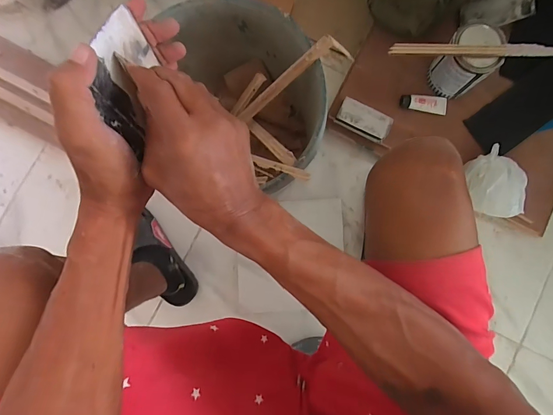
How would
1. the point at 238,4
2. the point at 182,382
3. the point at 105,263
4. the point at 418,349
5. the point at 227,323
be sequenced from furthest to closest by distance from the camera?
the point at 238,4 → the point at 227,323 → the point at 182,382 → the point at 105,263 → the point at 418,349

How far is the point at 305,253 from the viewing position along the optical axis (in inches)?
10.55

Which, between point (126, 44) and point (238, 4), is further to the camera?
point (238, 4)

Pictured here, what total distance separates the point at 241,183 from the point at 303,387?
0.32 metres

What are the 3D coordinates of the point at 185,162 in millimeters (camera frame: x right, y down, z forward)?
(-61, -31, 237)

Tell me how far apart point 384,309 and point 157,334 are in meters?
0.24

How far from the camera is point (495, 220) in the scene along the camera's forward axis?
749 mm

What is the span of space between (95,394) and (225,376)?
0.585ft

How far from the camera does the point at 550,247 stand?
71.8 centimetres

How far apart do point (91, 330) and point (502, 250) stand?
32.84 inches

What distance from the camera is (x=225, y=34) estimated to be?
0.58 metres

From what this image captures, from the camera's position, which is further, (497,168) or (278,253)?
(497,168)

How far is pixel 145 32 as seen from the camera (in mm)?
297

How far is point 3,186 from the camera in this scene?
80.5 centimetres

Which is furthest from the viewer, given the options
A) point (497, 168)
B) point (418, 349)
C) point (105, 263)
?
point (497, 168)

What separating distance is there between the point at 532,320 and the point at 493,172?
39.1cm

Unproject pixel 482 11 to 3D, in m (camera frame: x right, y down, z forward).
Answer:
(0.431, -0.410, 0.664)

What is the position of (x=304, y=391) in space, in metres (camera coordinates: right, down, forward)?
(0.037, 0.236, 0.432)

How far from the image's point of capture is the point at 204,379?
1.287 feet

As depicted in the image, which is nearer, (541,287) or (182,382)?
(182,382)

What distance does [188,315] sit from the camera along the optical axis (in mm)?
786

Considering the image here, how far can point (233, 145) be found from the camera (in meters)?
0.25
